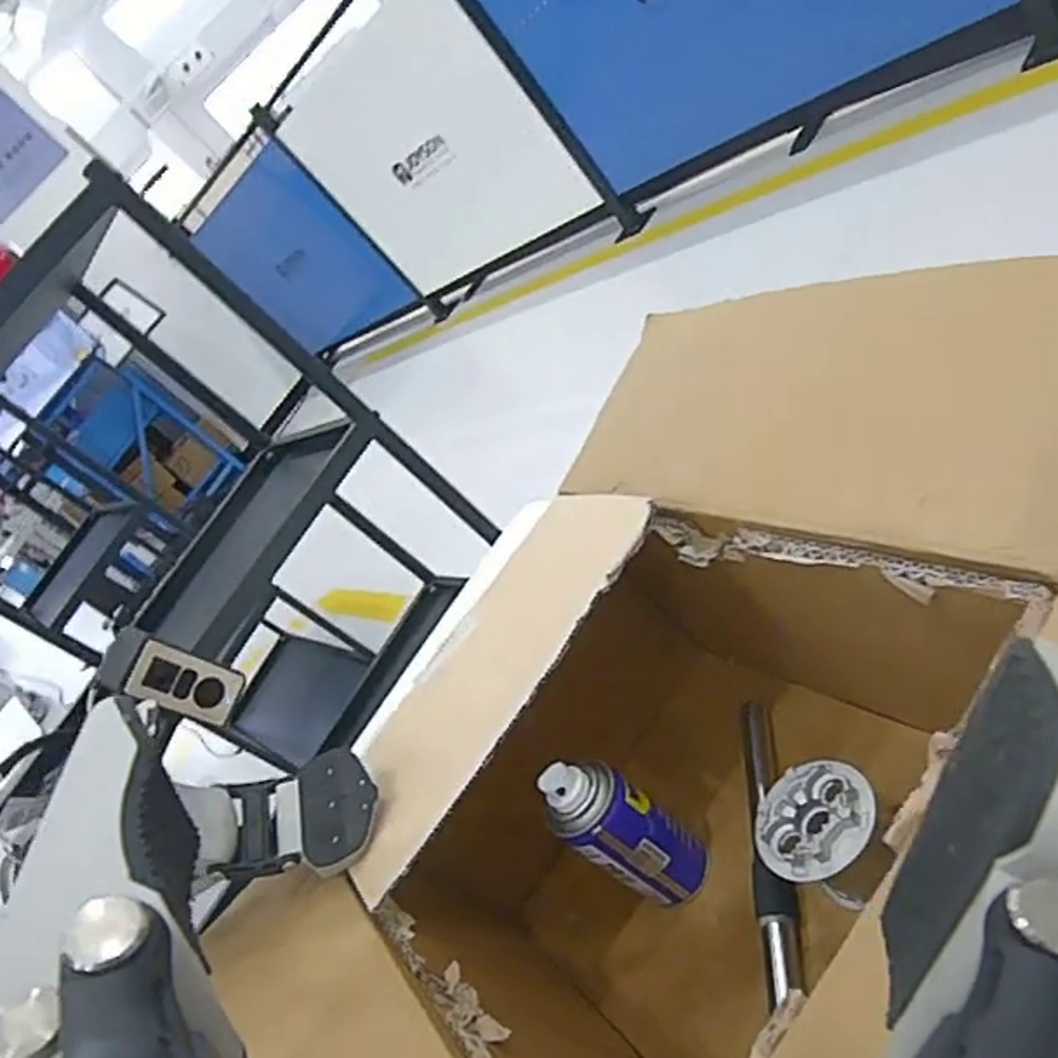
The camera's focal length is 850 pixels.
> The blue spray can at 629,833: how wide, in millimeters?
It's about 42mm across.
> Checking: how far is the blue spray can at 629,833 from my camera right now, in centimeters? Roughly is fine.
That's 42cm.
